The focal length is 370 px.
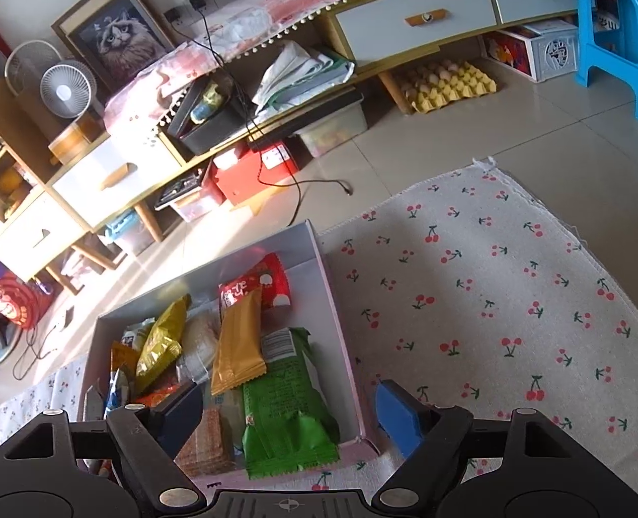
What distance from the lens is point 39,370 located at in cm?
100.9

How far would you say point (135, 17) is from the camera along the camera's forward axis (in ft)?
2.796

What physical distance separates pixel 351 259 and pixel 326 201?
62.5 centimetres

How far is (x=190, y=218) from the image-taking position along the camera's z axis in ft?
3.715

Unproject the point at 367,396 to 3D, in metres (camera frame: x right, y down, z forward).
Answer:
(0.033, 0.091, 0.238)

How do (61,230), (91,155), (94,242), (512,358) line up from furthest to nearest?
(94,242)
(61,230)
(91,155)
(512,358)

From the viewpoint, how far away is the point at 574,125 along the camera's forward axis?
2.584 feet

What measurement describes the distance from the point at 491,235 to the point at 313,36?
944 millimetres

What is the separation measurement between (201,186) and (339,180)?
38.1 cm

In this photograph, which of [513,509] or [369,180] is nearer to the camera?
[513,509]

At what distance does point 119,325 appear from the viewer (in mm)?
351

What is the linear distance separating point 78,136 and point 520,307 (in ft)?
3.464

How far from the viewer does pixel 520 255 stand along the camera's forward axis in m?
0.256

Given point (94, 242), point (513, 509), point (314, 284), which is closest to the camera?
point (513, 509)

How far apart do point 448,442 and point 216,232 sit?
3.391ft

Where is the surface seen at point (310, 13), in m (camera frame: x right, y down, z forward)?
(-0.009, -0.602, 0.778)

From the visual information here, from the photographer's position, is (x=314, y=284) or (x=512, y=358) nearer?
(x=512, y=358)

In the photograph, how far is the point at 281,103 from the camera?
90.8 centimetres

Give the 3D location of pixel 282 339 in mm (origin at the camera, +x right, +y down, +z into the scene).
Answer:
(-24, 53, 243)

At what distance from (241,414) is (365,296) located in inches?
5.34

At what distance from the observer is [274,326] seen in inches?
12.17

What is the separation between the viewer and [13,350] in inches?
47.14

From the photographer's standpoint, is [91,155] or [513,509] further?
[91,155]
